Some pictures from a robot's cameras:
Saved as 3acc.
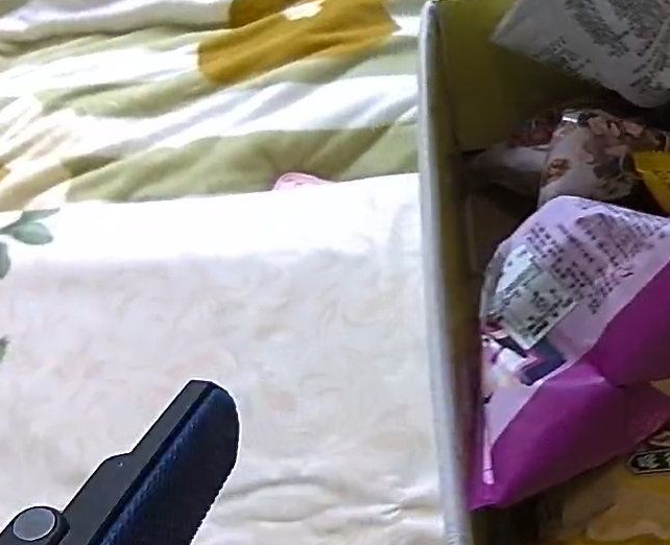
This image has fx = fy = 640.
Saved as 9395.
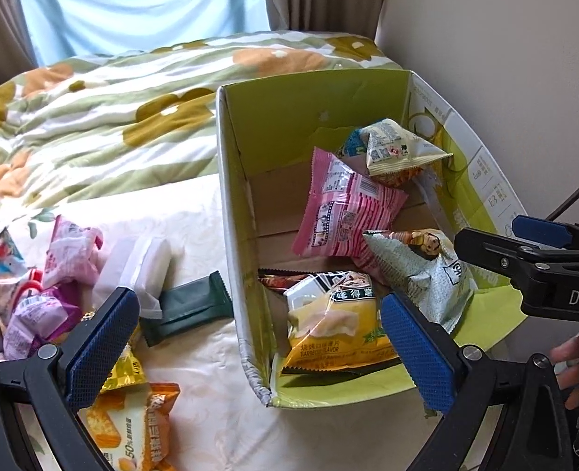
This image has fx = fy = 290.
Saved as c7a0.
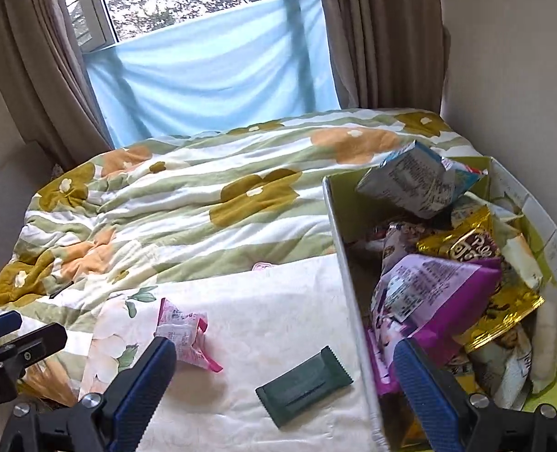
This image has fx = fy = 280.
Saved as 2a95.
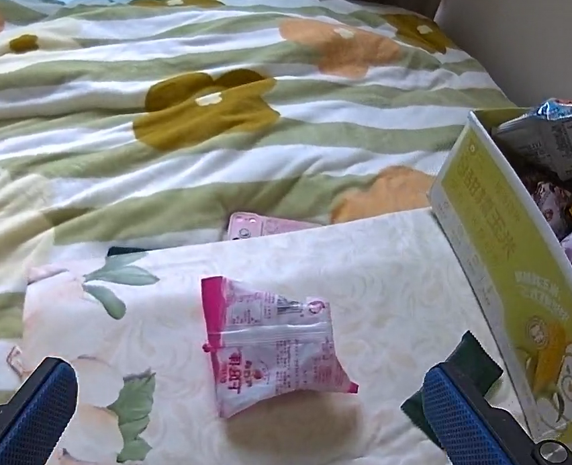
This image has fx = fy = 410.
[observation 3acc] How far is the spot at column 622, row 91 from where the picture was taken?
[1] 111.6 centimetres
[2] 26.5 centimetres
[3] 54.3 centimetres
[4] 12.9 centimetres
[2]
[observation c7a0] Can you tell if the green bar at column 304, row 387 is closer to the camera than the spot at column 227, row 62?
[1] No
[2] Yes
[2]
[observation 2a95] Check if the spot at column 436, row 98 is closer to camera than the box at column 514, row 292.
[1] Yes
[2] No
[2]
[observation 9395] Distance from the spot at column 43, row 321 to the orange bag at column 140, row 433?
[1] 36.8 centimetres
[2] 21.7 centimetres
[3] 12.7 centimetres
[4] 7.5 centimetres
[3]
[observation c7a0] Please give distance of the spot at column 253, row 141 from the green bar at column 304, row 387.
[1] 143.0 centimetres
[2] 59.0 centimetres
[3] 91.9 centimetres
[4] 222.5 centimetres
[3]
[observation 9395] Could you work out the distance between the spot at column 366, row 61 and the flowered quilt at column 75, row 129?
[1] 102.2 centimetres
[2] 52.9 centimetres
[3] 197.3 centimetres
[1]
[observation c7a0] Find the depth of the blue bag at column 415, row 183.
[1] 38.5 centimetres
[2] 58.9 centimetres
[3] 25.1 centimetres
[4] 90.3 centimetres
[3]
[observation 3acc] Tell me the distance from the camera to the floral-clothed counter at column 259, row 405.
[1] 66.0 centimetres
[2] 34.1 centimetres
[2]
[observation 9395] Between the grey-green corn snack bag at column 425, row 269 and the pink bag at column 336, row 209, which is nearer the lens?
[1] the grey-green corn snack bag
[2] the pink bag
[1]
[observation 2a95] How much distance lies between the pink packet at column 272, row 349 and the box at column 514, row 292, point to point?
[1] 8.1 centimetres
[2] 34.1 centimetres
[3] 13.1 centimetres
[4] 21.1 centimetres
[4]
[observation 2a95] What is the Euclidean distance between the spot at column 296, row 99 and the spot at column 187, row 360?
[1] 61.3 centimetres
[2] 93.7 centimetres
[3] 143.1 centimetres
[1]
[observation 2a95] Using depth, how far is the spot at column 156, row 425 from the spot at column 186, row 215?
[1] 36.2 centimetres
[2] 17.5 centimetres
[1]
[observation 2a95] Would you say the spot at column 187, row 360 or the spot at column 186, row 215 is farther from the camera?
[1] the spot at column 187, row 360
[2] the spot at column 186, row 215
[2]
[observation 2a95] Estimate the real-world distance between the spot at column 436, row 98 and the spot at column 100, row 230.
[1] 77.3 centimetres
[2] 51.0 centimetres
[1]
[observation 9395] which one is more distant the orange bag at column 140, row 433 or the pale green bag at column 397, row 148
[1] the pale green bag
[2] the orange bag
[1]
